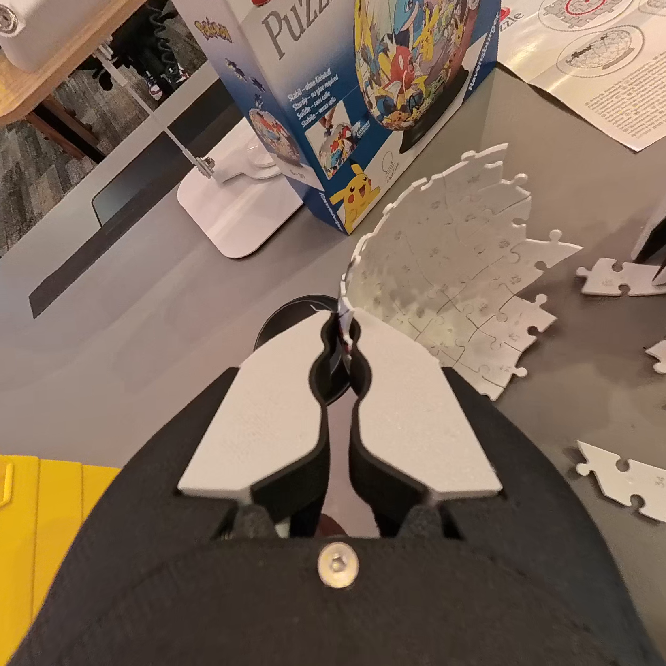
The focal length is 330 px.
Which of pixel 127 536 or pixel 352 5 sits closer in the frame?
pixel 127 536

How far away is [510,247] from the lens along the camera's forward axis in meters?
0.173

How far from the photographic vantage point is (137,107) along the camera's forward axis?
6.975ft

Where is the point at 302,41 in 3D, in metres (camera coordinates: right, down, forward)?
(-0.015, -0.142, 0.162)

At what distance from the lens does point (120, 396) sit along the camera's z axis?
11.88 inches

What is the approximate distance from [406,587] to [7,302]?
60.0 cm

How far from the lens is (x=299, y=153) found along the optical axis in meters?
0.201

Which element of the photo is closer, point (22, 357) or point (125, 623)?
point (125, 623)

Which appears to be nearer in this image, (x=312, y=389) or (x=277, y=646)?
(x=277, y=646)

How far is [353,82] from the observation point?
0.192 m

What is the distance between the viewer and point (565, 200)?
0.690ft

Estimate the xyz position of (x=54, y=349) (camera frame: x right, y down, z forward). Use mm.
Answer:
(-306, 18, 367)

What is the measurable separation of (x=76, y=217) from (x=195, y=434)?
0.527m

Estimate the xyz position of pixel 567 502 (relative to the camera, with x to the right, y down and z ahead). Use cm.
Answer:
(4.4, 3.2, 5.9)

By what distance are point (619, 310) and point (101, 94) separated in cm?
335.4

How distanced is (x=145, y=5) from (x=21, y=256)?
1268 mm

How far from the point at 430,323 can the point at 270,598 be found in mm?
166

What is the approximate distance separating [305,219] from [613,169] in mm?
222

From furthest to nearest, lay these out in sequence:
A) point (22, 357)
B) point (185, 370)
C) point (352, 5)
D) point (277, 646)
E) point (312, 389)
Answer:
point (22, 357), point (185, 370), point (352, 5), point (312, 389), point (277, 646)

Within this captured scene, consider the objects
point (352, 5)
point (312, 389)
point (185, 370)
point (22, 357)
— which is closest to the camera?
point (312, 389)

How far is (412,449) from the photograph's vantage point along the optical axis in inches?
2.75

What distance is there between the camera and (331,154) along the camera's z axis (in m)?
0.210

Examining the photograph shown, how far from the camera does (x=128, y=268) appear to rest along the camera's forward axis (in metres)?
0.368
